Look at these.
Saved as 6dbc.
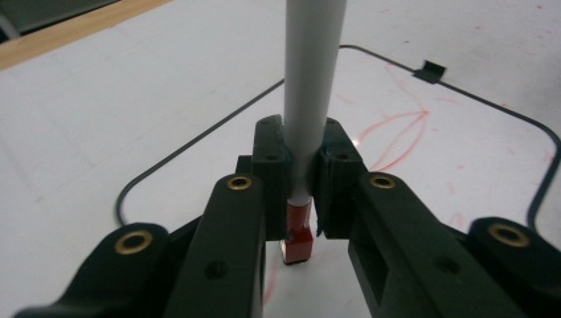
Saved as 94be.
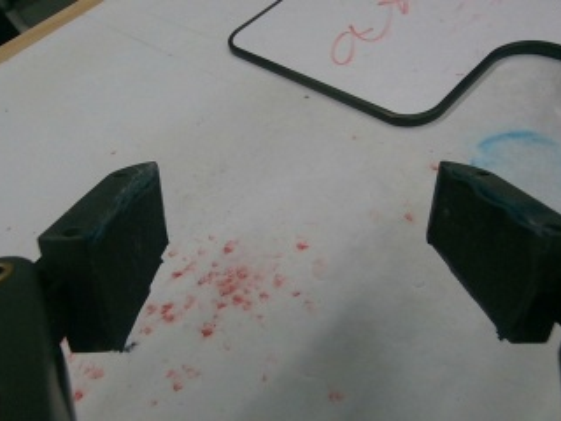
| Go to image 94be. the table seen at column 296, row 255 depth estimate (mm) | 157 |
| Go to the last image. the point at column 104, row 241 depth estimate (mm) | 77 |
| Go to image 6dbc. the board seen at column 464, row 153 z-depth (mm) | 159 |
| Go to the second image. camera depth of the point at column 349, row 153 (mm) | 184 |
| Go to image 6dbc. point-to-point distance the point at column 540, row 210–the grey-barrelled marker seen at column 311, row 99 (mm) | 142 |
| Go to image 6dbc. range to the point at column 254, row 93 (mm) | 204 |
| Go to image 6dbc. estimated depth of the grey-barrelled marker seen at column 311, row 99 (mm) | 76 |
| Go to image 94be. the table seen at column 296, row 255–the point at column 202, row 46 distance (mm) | 190 |
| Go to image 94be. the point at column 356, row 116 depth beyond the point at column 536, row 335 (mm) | 118 |
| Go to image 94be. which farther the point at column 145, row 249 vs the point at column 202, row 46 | point at column 202, row 46 |
